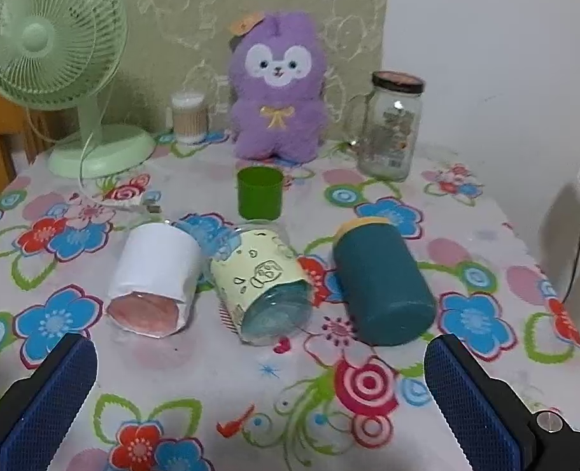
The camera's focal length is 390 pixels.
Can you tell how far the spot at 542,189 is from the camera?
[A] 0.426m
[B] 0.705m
B
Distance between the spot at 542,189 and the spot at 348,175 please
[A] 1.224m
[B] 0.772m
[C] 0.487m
C
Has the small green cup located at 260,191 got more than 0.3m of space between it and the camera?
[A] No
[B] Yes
B
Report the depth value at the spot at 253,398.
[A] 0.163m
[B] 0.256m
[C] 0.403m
B
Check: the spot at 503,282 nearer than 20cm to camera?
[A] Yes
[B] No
B
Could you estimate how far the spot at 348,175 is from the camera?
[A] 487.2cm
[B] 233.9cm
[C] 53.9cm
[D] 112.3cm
C
